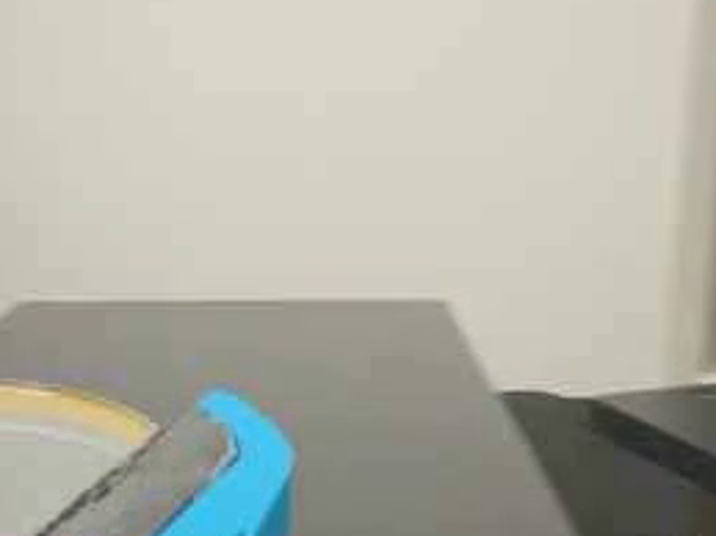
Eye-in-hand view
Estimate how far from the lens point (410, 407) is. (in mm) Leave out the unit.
485
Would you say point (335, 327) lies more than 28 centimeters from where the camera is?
Yes.
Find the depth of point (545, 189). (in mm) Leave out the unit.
1079
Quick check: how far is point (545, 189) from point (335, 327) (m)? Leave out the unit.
0.496
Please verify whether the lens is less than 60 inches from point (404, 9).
Yes.
